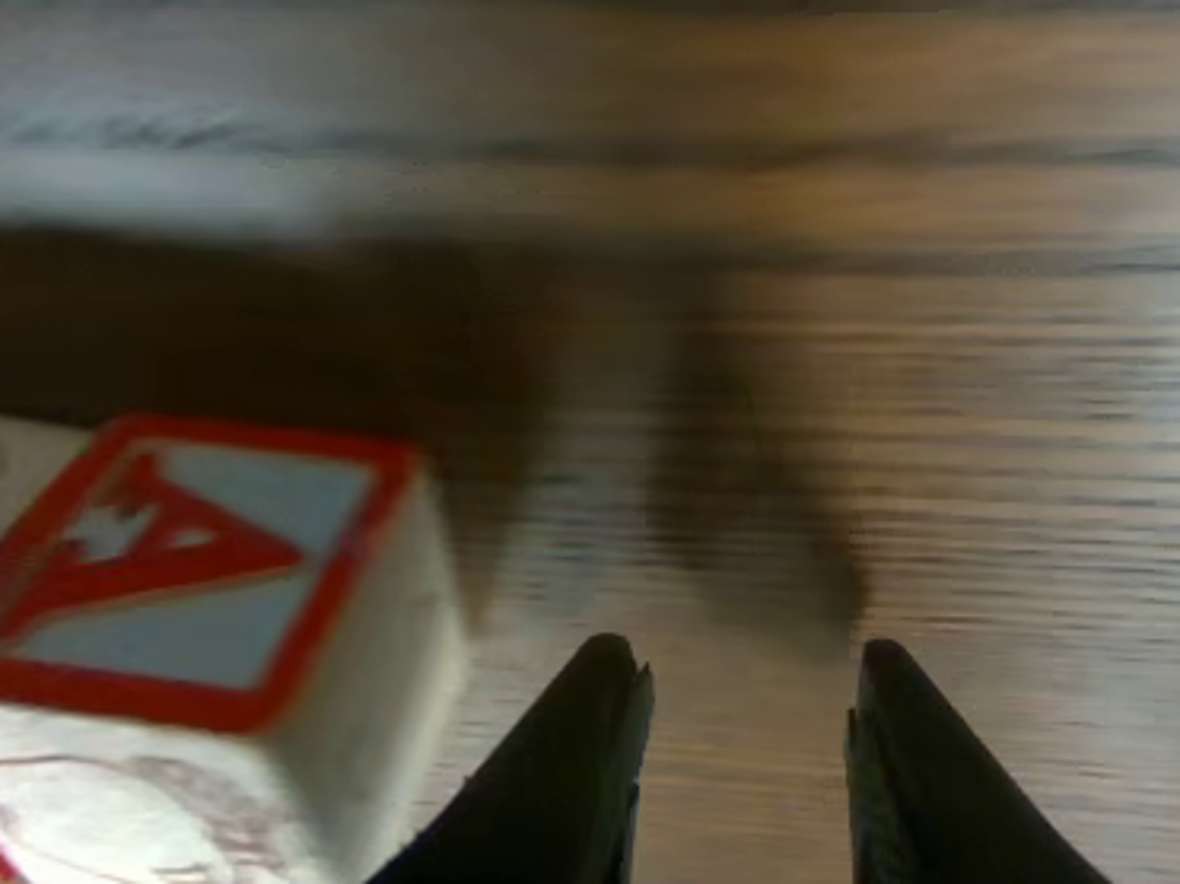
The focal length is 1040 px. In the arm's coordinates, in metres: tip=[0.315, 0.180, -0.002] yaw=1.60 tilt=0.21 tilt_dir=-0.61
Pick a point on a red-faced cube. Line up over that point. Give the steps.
Red-faced cube: at (170, 691)
Where the gripper would land: (746, 623)
Gap right in the picture ≈ -0.037 m
Gap up in the picture ≈ 0.019 m (measured parallel to the ground, though from here the point appears below the landing spot)
Picture right, in the arm's axes = (cos(yaw), sin(yaw)) = (cos(1.60), sin(1.60)) = (-0.029, 1.000)
Picture up, in the arm's axes = (-sin(yaw), cos(yaw)) = (-1.000, -0.029)
Move = gap right * picture right + gap up * picture up = -0.037 * (-0.029, 1.000) + 0.019 * (-1.000, -0.029) = (-0.018, -0.038) m
Goal = tip + move = (0.315, 0.180) + (-0.018, -0.038) = (0.297, 0.142) m
Distance to move = sqrt((-0.018)^2 + (-0.038)^2) = 0.042 m
Lined up to begin with (within 0.02 m)? 0.042 >= 0.02, so no
